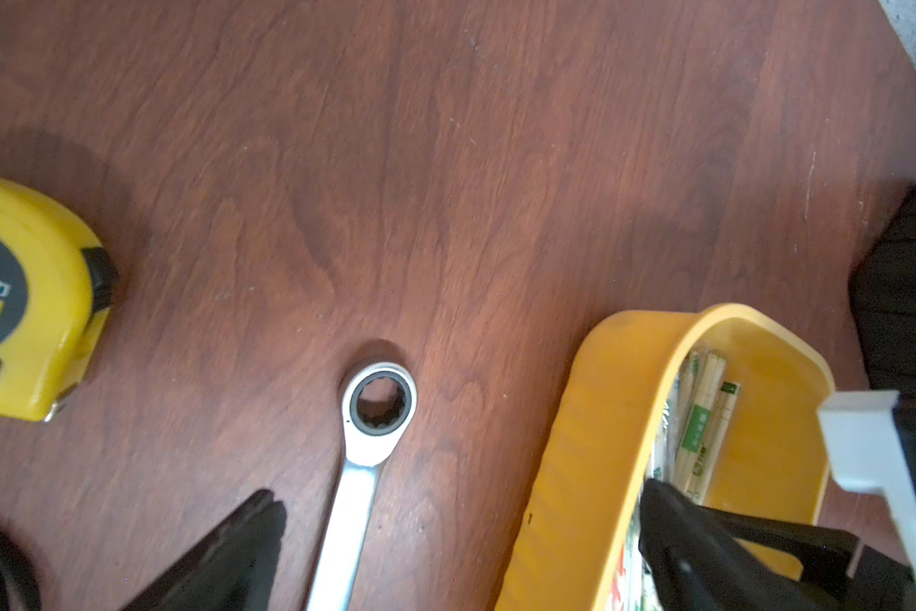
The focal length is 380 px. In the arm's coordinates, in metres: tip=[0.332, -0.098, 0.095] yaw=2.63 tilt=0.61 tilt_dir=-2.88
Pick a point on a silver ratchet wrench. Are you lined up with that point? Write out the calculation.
Silver ratchet wrench: at (371, 435)
Going straight down, the gripper lands at: (388, 389)
Offset right in the picture ≈ -0.010 m
Offset up in the picture ≈ -0.013 m
Picture right, in the arm's axes = (cos(yaw), sin(yaw)) = (cos(2.63), sin(2.63)) = (-0.872, 0.490)
Picture up, in the arm's axes = (-sin(yaw), cos(yaw)) = (-0.490, -0.872)
Move = offset right × picture right + offset up × picture up = -0.010 × (-0.872, 0.490) + (-0.013) × (-0.490, -0.872) = (0.015, 0.006) m
New position = tip + move = (0.332, -0.098) + (0.015, 0.006) = (0.347, -0.092) m
Distance to move = √(0.015² + 0.006²) = 0.016 m
Lined up (within 0.02 m)? 0.016 < 0.02, so yes
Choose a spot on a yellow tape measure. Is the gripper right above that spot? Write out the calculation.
Yellow tape measure: at (25, 275)
Going straight down, the gripper lands at: (388, 389)
Offset right in the picture ≈ -0.100 m
Offset up in the picture ≈ 0.051 m
Picture right, in the arm's axes = (cos(yaw), sin(yaw)) = (cos(2.63), sin(2.63)) = (-0.872, 0.490)
Picture up, in the arm's axes = (-sin(yaw), cos(yaw)) = (-0.490, -0.872)
Move = offset right × picture right + offset up × picture up = -0.100 × (-0.872, 0.490) + 0.051 × (-0.490, -0.872) = (0.062, -0.093) m
New position = tip + move = (0.332, -0.098) + (0.062, -0.093) = (0.394, -0.191) m
Distance to move = √(0.062² + (-0.093)²) = 0.112 m
Lined up (within 0.02 m)? 0.112 ≥ 0.02, so no
